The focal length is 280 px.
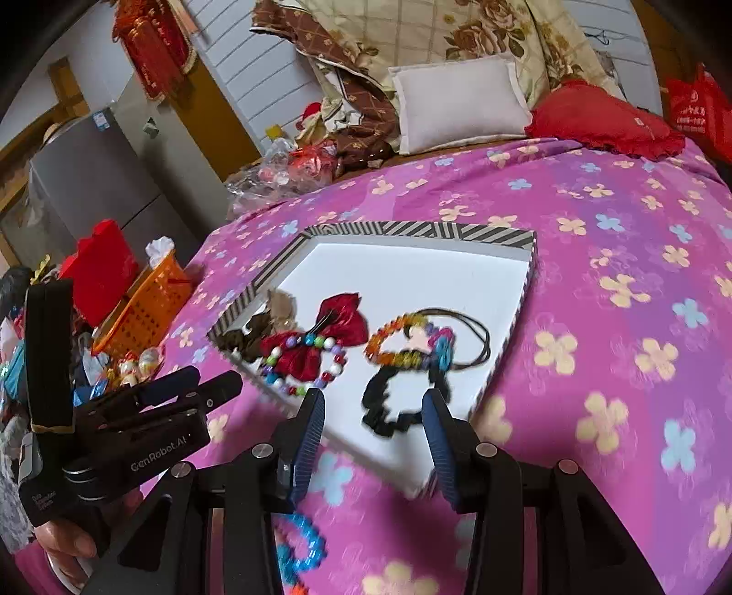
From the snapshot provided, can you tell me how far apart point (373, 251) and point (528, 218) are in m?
0.198

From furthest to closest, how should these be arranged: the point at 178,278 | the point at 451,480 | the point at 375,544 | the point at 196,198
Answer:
the point at 196,198 > the point at 178,278 > the point at 375,544 > the point at 451,480

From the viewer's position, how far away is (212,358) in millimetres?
356

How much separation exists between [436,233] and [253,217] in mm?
702

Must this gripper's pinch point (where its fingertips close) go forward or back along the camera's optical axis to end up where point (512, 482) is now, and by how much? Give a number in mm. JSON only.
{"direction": "back", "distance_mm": 69}

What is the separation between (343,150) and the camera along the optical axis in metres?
0.751

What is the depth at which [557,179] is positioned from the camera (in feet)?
1.012

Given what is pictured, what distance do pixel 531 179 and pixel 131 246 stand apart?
58.39 inches

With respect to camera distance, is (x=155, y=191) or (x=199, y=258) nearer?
(x=199, y=258)

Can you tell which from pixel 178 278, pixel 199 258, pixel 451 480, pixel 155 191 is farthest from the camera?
pixel 155 191

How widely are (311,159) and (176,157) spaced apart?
1.128 meters

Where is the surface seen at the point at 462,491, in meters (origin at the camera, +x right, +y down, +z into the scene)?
(0.026, 0.045, 0.065)

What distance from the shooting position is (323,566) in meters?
0.136

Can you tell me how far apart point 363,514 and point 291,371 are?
5.48 inches

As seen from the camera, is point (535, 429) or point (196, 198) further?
point (196, 198)

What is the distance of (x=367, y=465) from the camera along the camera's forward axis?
0.161 m

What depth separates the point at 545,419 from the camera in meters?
0.148

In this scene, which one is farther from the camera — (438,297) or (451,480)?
(438,297)

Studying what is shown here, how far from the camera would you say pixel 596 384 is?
0.142 meters

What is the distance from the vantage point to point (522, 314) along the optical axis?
205mm

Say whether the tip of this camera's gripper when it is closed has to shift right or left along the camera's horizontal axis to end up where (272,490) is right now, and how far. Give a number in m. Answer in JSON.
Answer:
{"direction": "left", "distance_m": 0.028}

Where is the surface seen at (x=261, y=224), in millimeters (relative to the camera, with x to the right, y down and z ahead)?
(-294, -279, 703)

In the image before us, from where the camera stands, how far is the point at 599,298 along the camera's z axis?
0.178m

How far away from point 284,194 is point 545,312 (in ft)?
2.766

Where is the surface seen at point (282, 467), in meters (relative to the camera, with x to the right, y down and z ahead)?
(-0.025, 0.042, 0.073)

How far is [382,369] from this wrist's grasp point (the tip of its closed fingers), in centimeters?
8.8

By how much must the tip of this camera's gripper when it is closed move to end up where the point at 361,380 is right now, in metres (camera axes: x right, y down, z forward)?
(-0.007, 0.008, 0.101)
